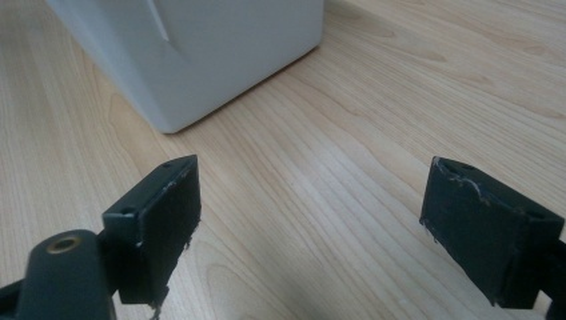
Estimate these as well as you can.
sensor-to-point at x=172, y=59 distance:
16.6 centimeters
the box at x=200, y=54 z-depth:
17.6 centimeters
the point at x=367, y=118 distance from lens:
19.8 centimeters
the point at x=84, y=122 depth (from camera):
22.0 centimeters
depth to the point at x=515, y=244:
6.3 centimeters
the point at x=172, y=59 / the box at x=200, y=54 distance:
1.8 centimeters
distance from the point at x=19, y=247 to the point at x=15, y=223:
1.8 centimeters
